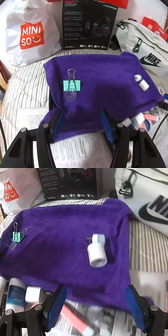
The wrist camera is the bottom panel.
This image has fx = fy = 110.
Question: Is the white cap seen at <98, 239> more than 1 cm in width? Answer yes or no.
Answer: yes

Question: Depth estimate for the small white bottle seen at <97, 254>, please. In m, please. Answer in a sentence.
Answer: The camera is separated from the small white bottle seen at <97, 254> by 0.170 m.

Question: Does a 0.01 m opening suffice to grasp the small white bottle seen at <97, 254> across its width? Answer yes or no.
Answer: no

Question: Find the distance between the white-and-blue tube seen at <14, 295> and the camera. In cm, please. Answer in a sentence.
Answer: The distance from the camera to the white-and-blue tube seen at <14, 295> is 13.6 cm.

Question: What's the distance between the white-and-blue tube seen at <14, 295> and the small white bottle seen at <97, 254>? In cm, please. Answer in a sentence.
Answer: The small white bottle seen at <97, 254> lies at a distance from the white-and-blue tube seen at <14, 295> of about 15.8 cm.

